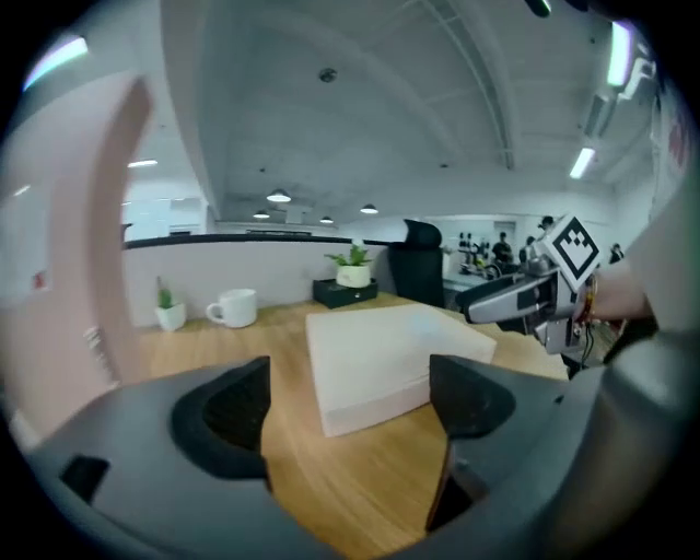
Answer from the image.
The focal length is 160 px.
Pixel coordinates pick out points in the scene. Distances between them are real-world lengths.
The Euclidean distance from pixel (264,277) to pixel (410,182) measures 555.7 cm.
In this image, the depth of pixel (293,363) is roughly 28.1 cm.
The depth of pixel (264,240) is 51.8 cm.
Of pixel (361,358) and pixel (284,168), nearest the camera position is pixel (361,358).
